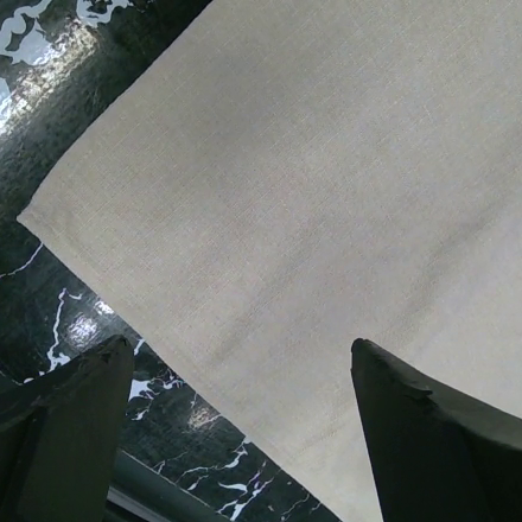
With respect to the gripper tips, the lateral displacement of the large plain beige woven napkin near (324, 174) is 4.1 cm right.
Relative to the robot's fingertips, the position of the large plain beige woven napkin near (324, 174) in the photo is higher.
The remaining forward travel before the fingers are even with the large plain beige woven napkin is 12.7 cm.
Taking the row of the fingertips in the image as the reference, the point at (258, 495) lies below it.
